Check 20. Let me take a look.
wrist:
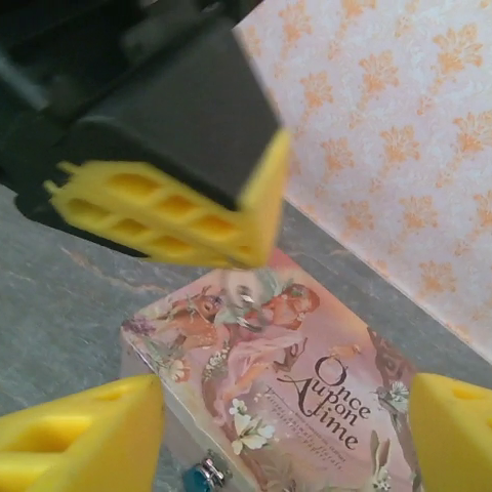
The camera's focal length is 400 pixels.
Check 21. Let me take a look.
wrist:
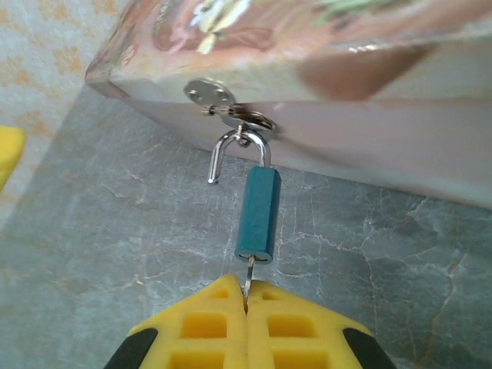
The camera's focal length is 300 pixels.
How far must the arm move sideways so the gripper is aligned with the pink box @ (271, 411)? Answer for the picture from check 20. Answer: Maybe 0.4 in left.
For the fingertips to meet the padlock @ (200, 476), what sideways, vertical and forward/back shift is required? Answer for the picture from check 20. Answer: That's 2.3 in left, 7.6 in down and 4.2 in forward.
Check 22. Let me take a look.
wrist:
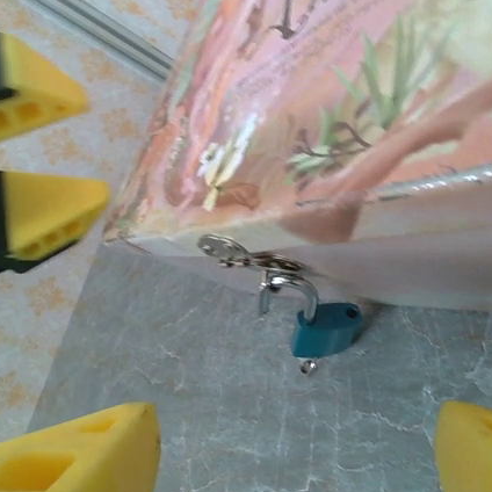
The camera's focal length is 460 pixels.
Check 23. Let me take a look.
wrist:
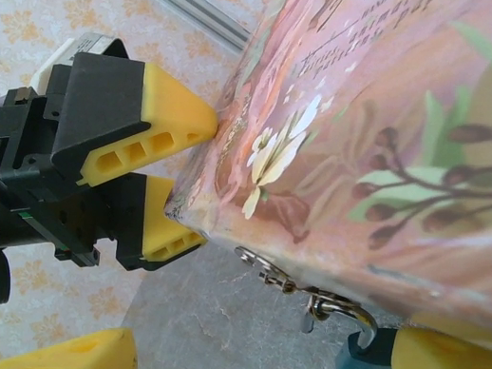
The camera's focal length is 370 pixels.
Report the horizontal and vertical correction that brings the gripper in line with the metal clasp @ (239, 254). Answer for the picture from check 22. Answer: The move is 0.7 in left and 0.4 in up.
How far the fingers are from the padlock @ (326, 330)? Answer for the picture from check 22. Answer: approx 3.0 in
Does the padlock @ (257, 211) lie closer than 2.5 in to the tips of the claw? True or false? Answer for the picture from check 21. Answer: True.
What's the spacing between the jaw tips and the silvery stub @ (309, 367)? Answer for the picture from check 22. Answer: About 4.4 in straight-line.
